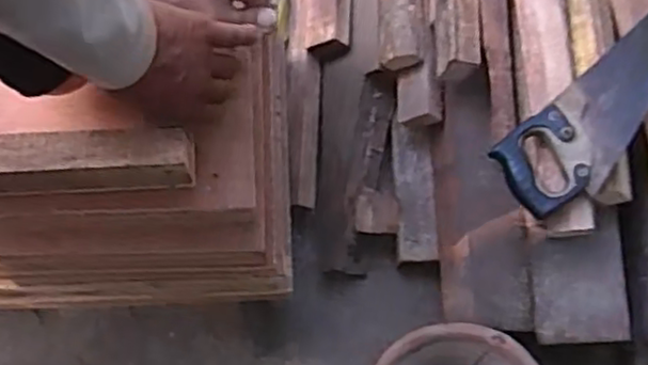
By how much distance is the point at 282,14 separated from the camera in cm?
119.7

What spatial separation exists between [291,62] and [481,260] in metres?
0.45

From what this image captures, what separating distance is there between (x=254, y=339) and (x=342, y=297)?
0.15 meters

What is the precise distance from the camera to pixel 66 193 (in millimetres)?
659

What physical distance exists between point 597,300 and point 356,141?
425 mm

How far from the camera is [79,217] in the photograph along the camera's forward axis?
0.68 meters

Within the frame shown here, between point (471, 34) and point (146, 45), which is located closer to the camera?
point (146, 45)

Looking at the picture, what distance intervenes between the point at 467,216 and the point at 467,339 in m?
0.20

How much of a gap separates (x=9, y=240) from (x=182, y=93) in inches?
10.82

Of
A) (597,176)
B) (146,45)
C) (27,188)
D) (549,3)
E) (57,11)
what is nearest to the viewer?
(57,11)

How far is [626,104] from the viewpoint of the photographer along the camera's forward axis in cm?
92.6

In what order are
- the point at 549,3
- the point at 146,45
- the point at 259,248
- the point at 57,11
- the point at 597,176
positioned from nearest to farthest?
the point at 57,11
the point at 146,45
the point at 259,248
the point at 597,176
the point at 549,3

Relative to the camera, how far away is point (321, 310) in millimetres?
1104

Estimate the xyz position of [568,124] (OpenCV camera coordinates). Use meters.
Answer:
(0.309, -0.071, 0.919)

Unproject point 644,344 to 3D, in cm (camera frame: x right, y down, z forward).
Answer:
(46.0, 23.3, 100.7)

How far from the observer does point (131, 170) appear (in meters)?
0.62

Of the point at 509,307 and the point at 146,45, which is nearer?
the point at 146,45

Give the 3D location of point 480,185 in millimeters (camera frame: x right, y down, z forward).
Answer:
(231, 6, 1060)

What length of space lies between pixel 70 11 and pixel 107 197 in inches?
10.28

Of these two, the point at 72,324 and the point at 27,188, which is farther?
the point at 72,324

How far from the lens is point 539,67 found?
3.252 ft

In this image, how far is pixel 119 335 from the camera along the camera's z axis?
1103mm

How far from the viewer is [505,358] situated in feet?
3.10
